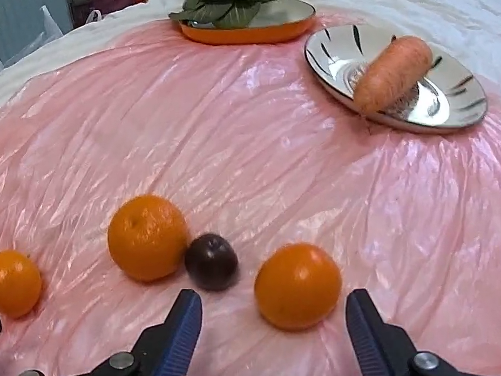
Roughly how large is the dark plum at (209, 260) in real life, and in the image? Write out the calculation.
Physical size ≈ 3.0 cm
Edge pixels: (195, 238), (228, 288)
Size in pixels = √((228 - 195)² + (288 - 238)²) = 60 px
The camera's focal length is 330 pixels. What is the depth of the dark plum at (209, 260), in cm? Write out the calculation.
Depth = focal length × physical size / size in pixels = 330 × 3.0 / 60 = 16.5 cm
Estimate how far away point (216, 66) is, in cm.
27.0
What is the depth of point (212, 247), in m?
0.161
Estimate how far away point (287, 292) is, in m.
0.141
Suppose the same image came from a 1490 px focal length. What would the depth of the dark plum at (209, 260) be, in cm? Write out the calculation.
Depth = focal length × physical size / size in pixels = 1490 × 3.0 / 60 = 74.5 cm
